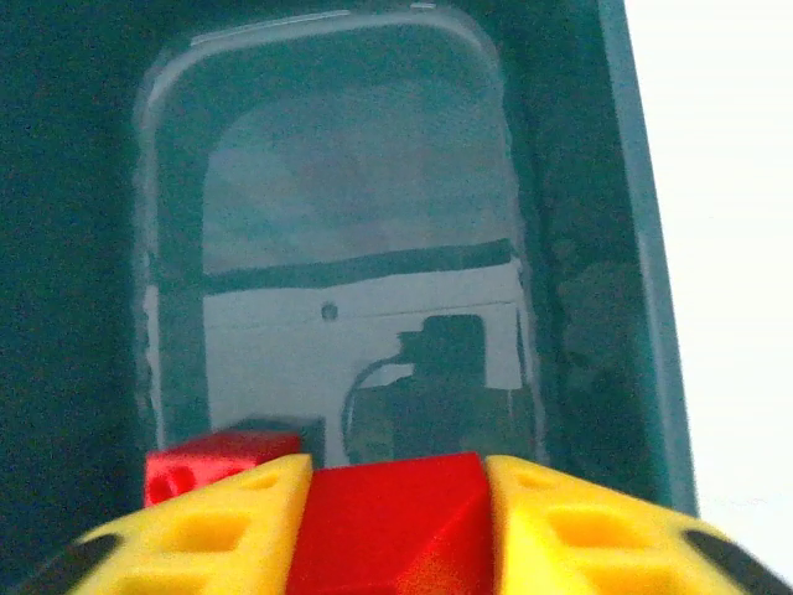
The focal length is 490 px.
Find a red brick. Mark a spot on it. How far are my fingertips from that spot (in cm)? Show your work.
Where the fingertips would meet: pixel (398, 482), depth ~ 9.3 cm
Red brick: pixel (390, 521), depth ~ 7.8 cm
Ahead = object depth - fingertip depth = 7.8 - 9.3 = -1.5 cm
Right of the fingertips ~ -0.1 cm
Down from the fingertips ~ 0.0 cm
Distance = sqrt(ahead**2 + right**2 + down**2) = sqrt((-1.5)**2 + (-0.1)**2 + 0.0**2) = 1.5 cm
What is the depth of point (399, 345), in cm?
16.5
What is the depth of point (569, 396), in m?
0.146
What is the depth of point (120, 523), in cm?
6.7
